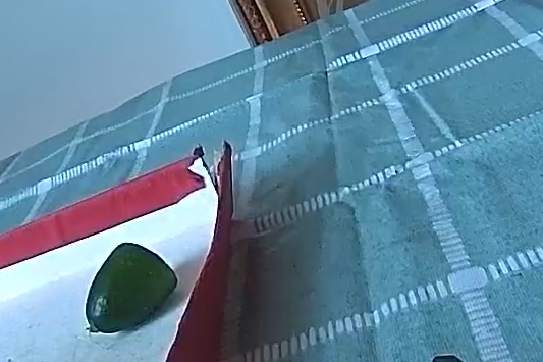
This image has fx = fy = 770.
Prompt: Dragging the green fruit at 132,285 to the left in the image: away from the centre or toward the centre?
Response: Away from the centre.

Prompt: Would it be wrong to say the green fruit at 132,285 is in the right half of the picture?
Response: Yes.

